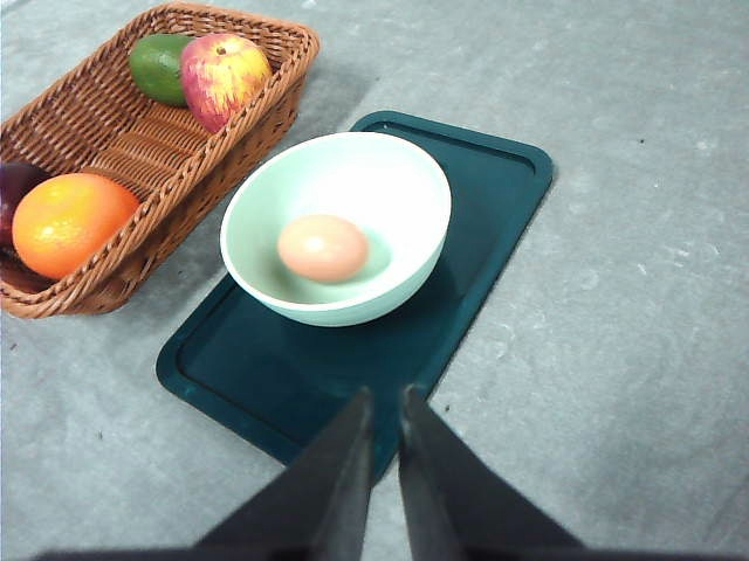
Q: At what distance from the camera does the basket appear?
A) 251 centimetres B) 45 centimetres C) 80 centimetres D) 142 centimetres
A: B
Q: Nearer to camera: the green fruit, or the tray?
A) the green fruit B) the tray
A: B
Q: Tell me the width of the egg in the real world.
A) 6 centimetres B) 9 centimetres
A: A
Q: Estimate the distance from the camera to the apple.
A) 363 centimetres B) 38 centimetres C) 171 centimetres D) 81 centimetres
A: B
